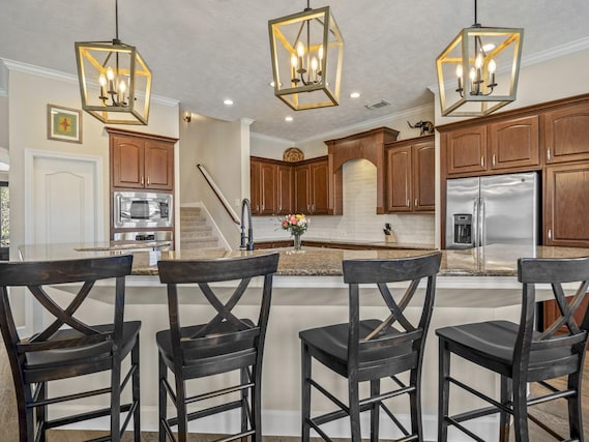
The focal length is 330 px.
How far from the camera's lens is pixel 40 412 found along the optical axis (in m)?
1.55

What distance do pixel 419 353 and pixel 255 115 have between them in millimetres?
4575

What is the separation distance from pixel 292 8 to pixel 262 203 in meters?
3.65

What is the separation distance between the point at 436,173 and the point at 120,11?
142 inches

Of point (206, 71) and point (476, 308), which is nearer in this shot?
point (476, 308)

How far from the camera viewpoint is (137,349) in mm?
1606

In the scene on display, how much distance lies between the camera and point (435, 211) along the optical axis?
13.9ft

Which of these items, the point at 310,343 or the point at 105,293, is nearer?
the point at 310,343

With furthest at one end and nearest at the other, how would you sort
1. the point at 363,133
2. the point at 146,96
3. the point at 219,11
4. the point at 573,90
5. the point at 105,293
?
the point at 363,133
the point at 573,90
the point at 219,11
the point at 146,96
the point at 105,293

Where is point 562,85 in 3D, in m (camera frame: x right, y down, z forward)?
(2.61, -1.32, 3.17)

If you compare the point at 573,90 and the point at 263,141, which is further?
the point at 263,141

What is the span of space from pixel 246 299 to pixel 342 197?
4409 mm

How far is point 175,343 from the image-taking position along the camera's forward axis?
1.19 meters

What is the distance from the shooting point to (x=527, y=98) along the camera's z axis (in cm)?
337

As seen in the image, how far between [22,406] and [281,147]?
596cm

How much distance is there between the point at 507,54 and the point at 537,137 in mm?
900

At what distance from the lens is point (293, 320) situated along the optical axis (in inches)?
73.4

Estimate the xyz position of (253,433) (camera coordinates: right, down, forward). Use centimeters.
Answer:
(-17, 88, 137)

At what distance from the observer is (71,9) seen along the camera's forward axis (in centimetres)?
259

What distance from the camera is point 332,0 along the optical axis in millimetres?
2462

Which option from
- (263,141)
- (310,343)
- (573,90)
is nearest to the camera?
(310,343)

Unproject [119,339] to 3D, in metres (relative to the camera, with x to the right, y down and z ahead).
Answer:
(-0.68, 0.46, 1.29)

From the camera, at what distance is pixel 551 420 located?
2.00 meters
